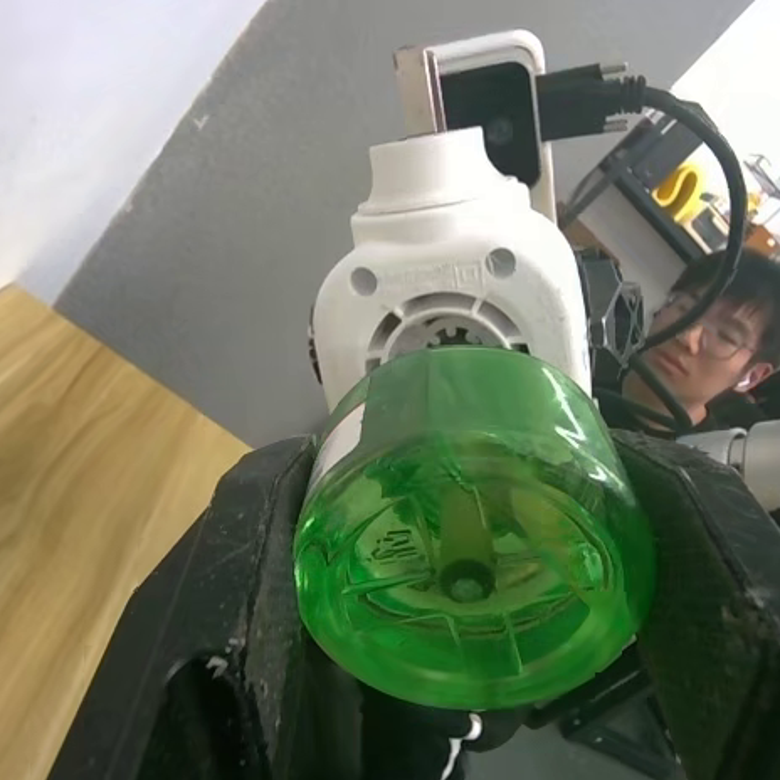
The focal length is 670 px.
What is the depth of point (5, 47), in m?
0.270
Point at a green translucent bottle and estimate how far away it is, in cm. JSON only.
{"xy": [476, 545], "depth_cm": 7.9}
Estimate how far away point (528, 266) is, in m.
0.119
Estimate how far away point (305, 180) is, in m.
0.735
